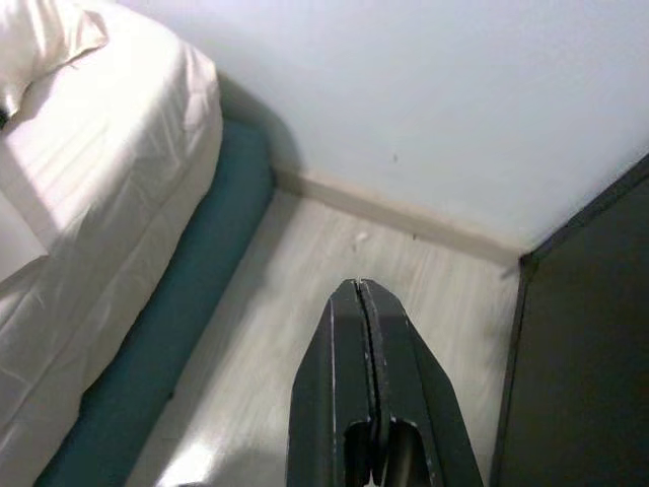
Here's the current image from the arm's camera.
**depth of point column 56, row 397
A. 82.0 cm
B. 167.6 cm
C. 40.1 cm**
C

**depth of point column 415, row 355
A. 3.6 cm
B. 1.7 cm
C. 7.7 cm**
C

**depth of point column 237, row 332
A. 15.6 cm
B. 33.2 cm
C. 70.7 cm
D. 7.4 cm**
C

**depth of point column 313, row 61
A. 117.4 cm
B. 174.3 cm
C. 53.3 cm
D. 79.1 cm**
C

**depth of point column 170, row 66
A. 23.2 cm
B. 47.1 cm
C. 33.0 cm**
B

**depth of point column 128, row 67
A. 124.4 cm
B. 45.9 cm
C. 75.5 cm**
B

